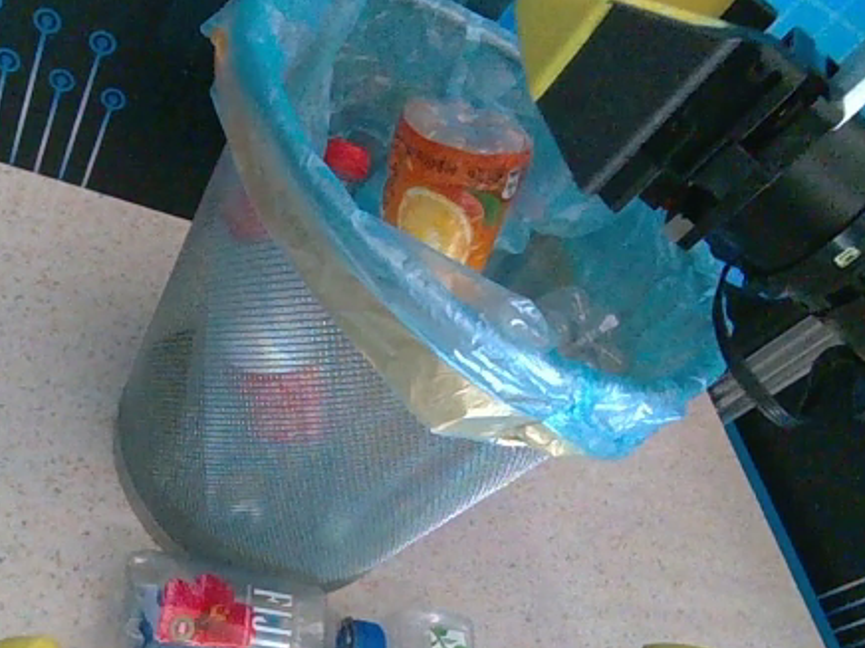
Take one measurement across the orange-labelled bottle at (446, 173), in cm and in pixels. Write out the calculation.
Actual size ≈ 6.0 cm
Edge pixels: (392, 150), (510, 201)
Size in the image = √((510 − 392)² + (201 − 150)²) = 129 px
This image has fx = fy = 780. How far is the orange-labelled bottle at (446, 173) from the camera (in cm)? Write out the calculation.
Depth = focal length × actual size / size in the image = 780 × 6.0 / 129 = 36.3 cm
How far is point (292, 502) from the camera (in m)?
0.40
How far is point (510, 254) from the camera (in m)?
0.45
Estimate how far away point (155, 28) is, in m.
0.52
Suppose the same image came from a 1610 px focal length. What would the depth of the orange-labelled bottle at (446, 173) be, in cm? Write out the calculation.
Depth = focal length × actual size / size in the image = 1610 × 6.0 / 129 = 74.9 cm
